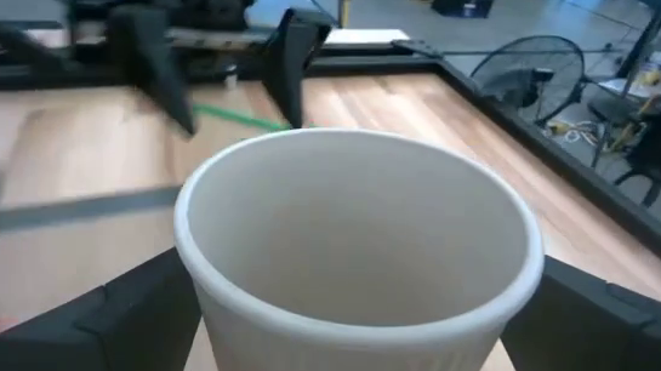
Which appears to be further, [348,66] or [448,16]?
[448,16]

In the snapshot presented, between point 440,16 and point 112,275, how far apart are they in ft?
13.360

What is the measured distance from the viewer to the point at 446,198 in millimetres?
109

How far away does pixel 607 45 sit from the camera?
3633mm

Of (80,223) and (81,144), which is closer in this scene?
(80,223)

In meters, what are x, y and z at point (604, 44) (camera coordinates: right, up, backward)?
(2.500, 1.293, -3.728)

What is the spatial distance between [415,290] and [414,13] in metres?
4.040

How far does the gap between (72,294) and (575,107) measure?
2936 mm

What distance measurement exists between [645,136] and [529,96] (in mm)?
651

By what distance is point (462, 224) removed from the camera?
4.14 inches

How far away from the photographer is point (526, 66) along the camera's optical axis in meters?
1.831

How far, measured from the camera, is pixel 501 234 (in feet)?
0.302

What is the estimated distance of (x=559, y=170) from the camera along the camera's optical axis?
16.96 inches

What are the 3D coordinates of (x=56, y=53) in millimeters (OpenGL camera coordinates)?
(-305, 146, -415)

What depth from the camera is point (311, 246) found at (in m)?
0.126

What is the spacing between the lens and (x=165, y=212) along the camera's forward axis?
0.997 ft

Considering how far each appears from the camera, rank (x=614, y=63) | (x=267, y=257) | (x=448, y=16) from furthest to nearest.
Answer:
1. (x=448, y=16)
2. (x=614, y=63)
3. (x=267, y=257)

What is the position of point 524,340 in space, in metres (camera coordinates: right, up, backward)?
(0.042, -0.034, -0.088)

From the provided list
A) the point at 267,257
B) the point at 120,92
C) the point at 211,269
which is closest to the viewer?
the point at 211,269

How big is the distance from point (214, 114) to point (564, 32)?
4.457 metres

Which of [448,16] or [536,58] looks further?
[448,16]

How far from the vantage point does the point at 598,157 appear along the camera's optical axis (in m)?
2.137

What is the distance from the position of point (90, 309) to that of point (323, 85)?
475 millimetres
